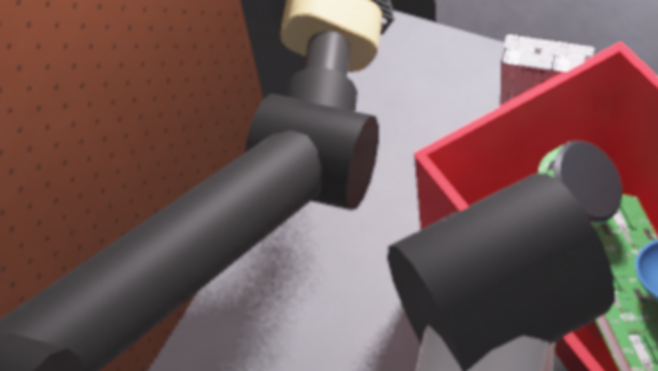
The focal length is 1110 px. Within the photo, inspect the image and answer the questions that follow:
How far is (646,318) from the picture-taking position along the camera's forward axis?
1.063 m

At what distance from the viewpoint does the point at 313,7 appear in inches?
40.07

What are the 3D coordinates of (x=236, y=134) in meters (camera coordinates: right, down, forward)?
(-0.146, -0.083, 1.809)

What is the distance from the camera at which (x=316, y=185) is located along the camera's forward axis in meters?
0.914

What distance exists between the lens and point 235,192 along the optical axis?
0.847 metres

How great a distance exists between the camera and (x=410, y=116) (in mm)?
1396

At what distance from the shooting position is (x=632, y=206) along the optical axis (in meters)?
1.184

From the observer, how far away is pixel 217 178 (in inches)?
33.87

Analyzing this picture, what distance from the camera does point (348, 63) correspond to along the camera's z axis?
1024 mm

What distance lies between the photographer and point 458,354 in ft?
2.306
